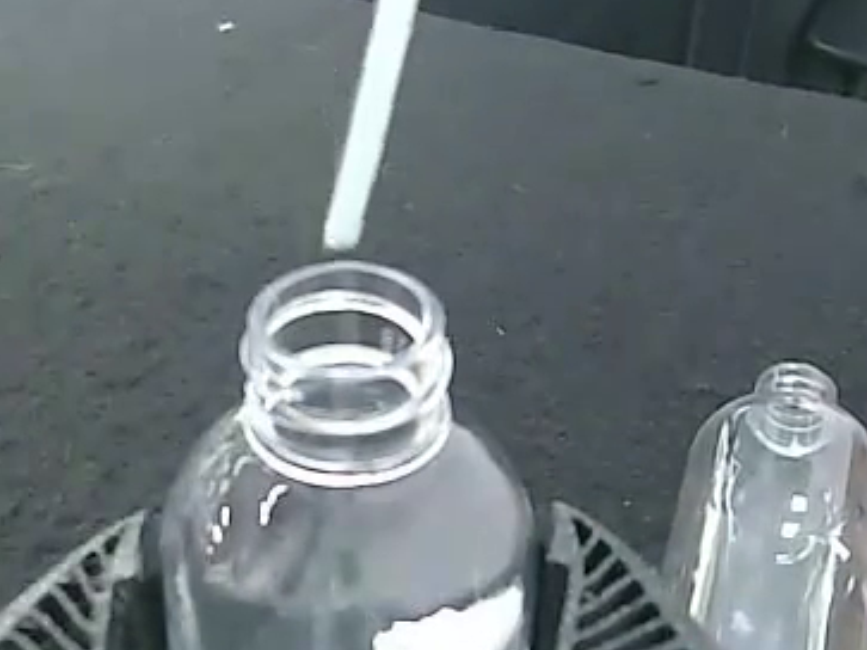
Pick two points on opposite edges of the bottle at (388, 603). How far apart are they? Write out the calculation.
Actual size ≈ 4.0 cm
Opposite edges: (168, 603), (529, 603)
Size in the image = 529 − 168 = 361 px
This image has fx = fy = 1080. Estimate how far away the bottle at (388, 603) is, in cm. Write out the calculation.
Distance = focal length × actual size / size in the image = 1080 × 4.0 / 361 = 12.0 cm
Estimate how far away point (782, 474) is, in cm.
24.4
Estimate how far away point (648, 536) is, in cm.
27.7
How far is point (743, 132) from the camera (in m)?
0.421
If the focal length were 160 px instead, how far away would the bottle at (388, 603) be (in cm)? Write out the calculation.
Distance = focal length × actual size / size in the image = 160 × 4.0 / 361 = 1.8 cm
